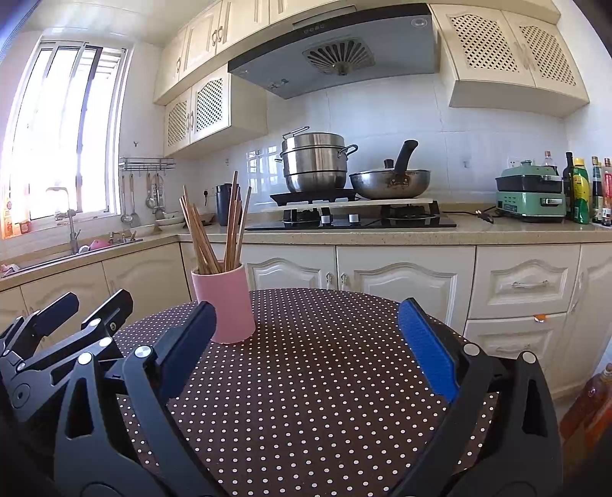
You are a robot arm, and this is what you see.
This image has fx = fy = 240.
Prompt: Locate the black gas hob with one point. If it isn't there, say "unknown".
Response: [352, 220]

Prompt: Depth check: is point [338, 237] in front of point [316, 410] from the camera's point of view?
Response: No.

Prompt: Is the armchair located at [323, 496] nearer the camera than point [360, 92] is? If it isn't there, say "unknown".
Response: unknown

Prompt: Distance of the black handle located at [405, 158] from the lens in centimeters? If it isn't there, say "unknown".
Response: 60.0 centimetres.

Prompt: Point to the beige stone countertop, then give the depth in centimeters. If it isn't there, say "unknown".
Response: [382, 235], 61.7 centimetres

